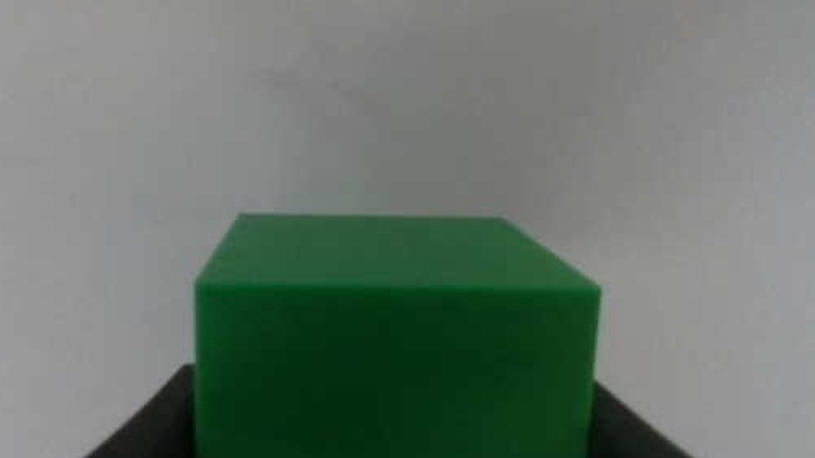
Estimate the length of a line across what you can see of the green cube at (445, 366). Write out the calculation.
Real size ≈ 5.2 cm
Edge pixels: (196, 366), (592, 366)
Apparent size = 592 - 196 = 396 px
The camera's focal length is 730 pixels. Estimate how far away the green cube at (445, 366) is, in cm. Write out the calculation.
Depth = focal length × real size / apparent size = 730 × 5.2 / 396 = 9.6 cm
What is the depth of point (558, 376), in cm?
9.7
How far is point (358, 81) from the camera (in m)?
0.174
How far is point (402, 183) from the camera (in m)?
0.177
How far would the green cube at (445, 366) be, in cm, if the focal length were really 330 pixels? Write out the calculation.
Depth = focal length × real size / apparent size = 330 × 5.2 / 396 = 4.3 cm
